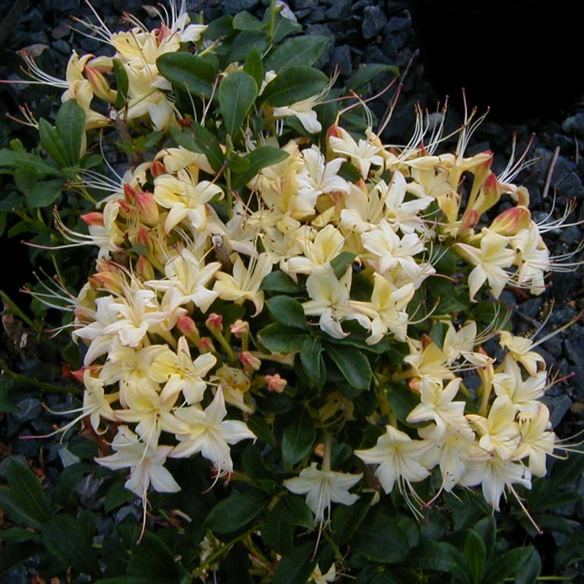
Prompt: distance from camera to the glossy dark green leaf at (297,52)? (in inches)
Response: around 30.0 inches

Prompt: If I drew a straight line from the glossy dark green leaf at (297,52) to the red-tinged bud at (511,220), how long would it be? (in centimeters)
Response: around 17.3 centimeters

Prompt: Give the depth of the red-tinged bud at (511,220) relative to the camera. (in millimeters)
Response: around 696 millimeters

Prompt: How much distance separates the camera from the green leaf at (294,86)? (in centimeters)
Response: around 72.0 centimeters

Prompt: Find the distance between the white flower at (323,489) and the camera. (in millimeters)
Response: around 689 millimeters

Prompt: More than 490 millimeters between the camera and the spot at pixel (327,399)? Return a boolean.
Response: true

